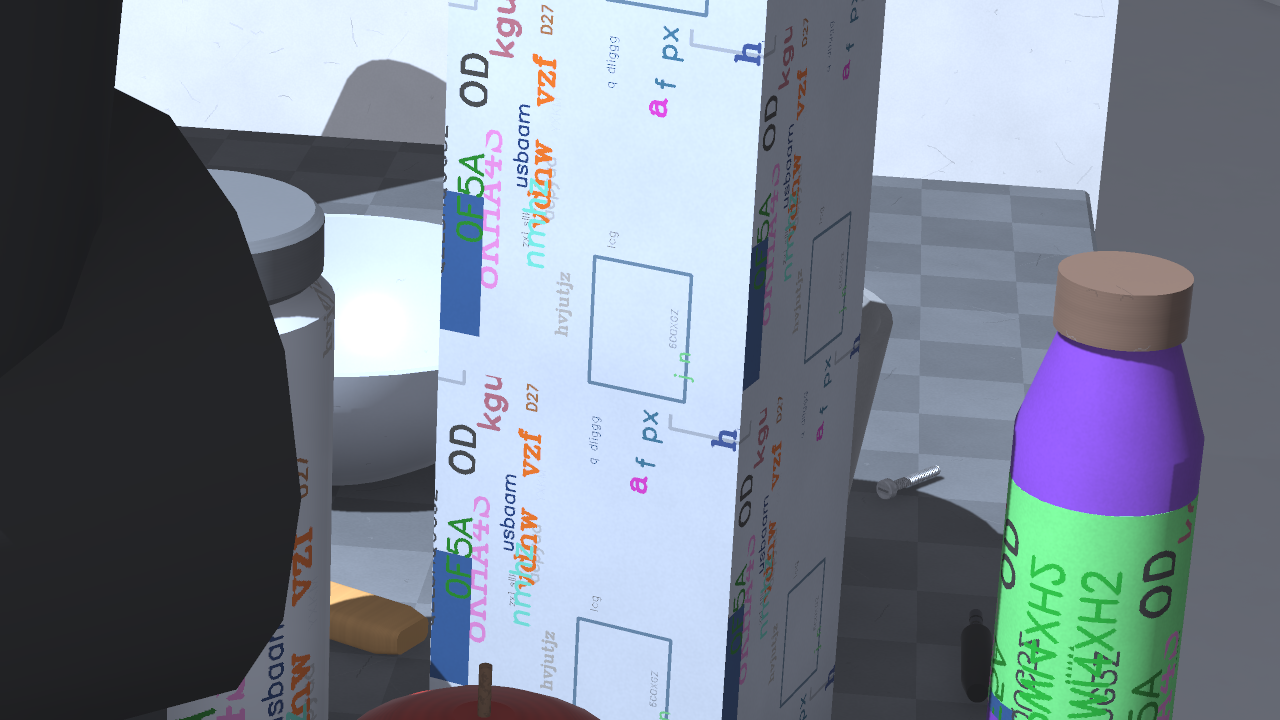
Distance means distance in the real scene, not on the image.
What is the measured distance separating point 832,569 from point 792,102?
0.131m

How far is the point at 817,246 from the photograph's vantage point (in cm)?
70.5

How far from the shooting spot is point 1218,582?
9.304 ft

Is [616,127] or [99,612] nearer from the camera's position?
[99,612]

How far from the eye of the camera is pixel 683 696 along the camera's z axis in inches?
27.92

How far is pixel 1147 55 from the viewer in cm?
446.7

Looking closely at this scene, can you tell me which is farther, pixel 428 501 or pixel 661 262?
pixel 428 501

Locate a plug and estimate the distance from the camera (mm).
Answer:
[976,657], 805 mm

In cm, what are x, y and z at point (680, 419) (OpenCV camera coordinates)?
(0.9, 1.2, 68.8)

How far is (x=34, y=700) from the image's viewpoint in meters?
0.511

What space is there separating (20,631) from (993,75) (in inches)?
32.36

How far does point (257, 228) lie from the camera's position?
2.259 ft

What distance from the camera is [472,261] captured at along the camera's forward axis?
2.291 ft

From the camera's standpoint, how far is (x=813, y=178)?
69.5 centimetres

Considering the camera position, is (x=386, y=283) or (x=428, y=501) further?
(x=386, y=283)

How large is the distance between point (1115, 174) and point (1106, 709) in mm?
3250

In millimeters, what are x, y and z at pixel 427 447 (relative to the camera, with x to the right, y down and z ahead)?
(-57, 24, 885)

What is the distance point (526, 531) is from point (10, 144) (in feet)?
0.864
